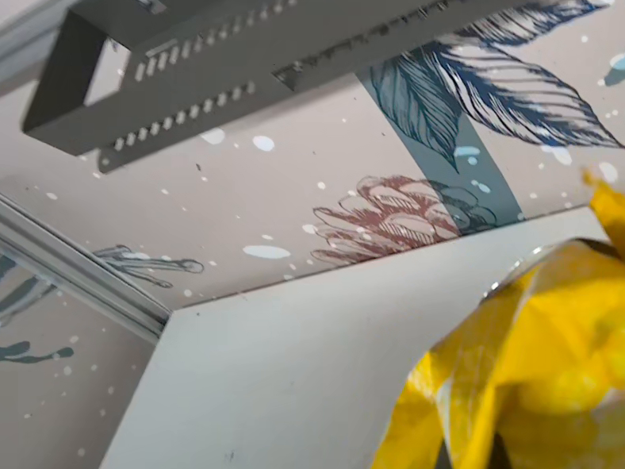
What's the straight distance from the surface at [484, 422] over to the surface at [389, 100]?
A) 49.8 centimetres
B) 125.9 centimetres
C) 31.3 centimetres
D) 79.2 centimetres
A)
Is the surface at [484, 422] nearer to the camera than the surface at [362, 296], or the other way round?
A) the surface at [362, 296]
B) the surface at [484, 422]
B)
How much distance separates the camera from the surface at [171, 467]?
A) 75.8 centimetres
B) 116.2 centimetres
A)
Quick one: depth of the surface at [389, 100]?
A) 29.4 centimetres
B) 55.0 centimetres
B)
How long would a straight line from the surface at [422, 82] to the surface at [239, 144] be?
A) 49.0 centimetres
B) 23.8 centimetres
C) 34.2 centimetres
D) 16.6 centimetres
B)
does the surface at [422, 82] sit further than 80 centimetres away from the lens
A) Yes
B) No
B)
